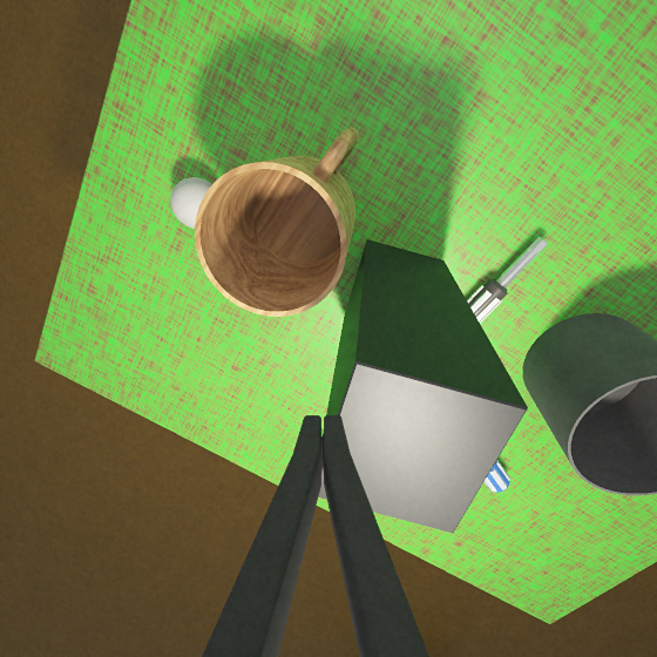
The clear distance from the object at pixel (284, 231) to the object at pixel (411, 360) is 0.014m.
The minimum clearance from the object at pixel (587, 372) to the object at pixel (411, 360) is 0.103m.
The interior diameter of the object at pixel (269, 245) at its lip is 0.084m.
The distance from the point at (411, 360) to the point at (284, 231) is 0.215m.
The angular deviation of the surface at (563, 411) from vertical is 0°.
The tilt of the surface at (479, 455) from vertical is 90°.
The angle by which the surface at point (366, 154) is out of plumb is 90°.
